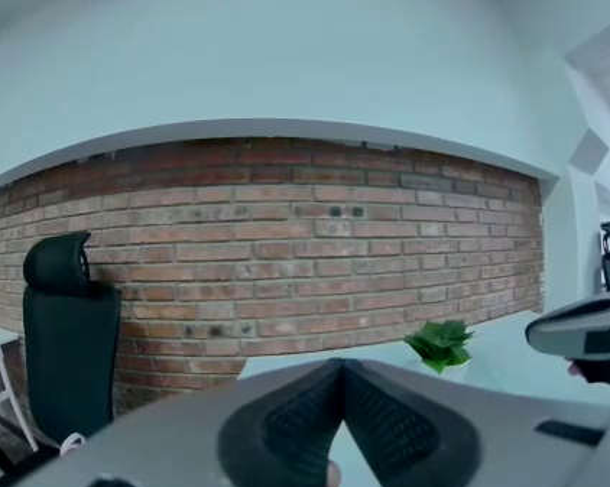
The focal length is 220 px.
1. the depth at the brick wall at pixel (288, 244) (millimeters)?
The camera is 655 millimeters from the brick wall at pixel (288, 244).
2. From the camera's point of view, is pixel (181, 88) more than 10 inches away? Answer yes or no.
yes
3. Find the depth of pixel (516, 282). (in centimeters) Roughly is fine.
Close to 70 centimeters.
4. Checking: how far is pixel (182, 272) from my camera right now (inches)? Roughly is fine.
25 inches.
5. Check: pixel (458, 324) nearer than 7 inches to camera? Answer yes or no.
no
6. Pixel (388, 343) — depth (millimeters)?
Pixel (388, 343) sits about 646 millimeters away.
